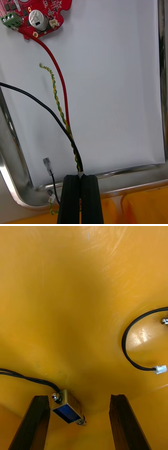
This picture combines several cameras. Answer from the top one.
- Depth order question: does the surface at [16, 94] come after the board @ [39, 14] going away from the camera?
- Yes.
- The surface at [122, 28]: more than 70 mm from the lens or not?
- Yes.
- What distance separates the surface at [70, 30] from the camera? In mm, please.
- Looks like 164 mm.
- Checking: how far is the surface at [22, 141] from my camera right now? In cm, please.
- Around 20.1 cm.
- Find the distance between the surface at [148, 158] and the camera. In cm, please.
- 21.6 cm.
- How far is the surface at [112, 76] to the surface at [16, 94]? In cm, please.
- About 12.9 cm apart.
